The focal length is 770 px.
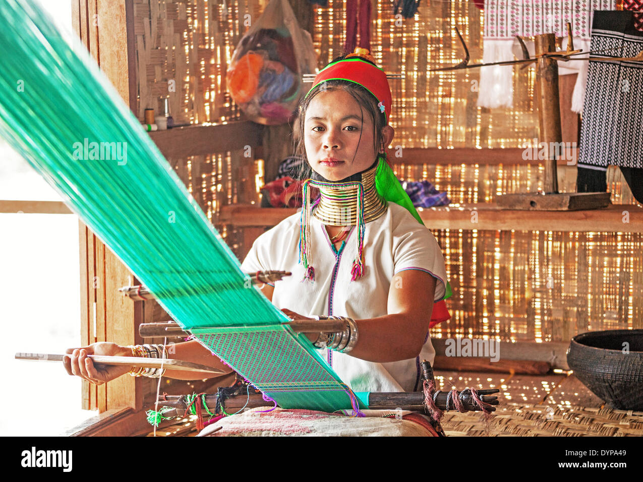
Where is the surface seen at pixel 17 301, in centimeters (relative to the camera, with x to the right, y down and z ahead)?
(-132, 26, 336)

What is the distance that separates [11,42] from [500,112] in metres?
3.53

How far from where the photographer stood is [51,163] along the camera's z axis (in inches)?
42.5

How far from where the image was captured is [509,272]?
4.15 metres

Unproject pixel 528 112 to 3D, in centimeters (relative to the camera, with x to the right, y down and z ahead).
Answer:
(111, -69, 414)

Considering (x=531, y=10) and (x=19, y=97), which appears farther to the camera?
(x=531, y=10)

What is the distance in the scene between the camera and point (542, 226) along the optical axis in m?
3.48

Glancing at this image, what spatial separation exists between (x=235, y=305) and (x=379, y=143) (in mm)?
647

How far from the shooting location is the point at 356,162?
1694mm

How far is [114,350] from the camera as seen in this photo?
1.51 metres

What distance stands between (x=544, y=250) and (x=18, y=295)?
2617 mm

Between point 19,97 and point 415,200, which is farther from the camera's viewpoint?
point 415,200

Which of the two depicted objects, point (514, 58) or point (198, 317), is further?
point (514, 58)

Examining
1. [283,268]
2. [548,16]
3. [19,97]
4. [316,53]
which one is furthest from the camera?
[316,53]

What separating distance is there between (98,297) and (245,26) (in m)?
1.68

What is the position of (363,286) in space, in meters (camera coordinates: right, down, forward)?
(0.09, 0.10, 1.70)

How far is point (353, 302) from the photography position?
170 centimetres

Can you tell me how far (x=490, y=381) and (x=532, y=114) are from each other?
4.74ft

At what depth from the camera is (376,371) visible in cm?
167

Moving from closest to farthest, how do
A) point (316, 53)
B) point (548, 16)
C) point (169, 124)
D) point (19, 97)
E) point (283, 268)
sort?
1. point (19, 97)
2. point (283, 268)
3. point (169, 124)
4. point (548, 16)
5. point (316, 53)

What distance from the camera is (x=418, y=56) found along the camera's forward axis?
14.0 ft

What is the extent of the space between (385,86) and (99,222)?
0.82 m

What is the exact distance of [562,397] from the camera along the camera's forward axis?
11.4 feet
